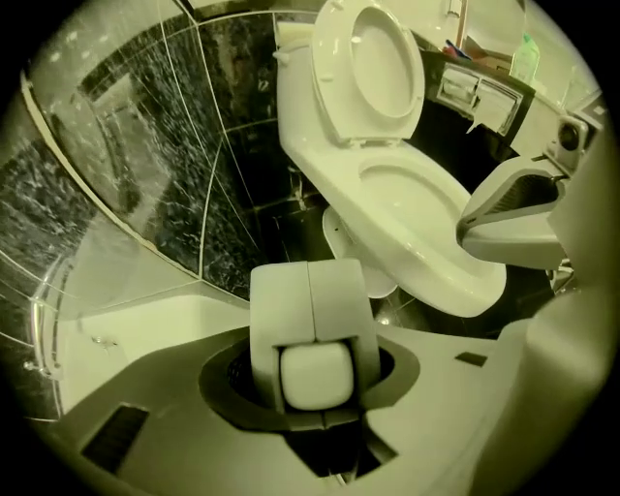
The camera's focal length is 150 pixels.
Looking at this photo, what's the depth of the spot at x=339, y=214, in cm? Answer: Maybe 28 cm.
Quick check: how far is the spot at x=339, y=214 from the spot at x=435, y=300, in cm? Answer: About 22 cm.
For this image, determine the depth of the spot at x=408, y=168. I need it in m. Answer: Estimated at 0.36 m.
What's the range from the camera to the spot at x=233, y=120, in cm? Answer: It's about 39 cm away.
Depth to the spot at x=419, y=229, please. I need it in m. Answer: Maybe 0.38 m.
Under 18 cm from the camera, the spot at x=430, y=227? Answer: No
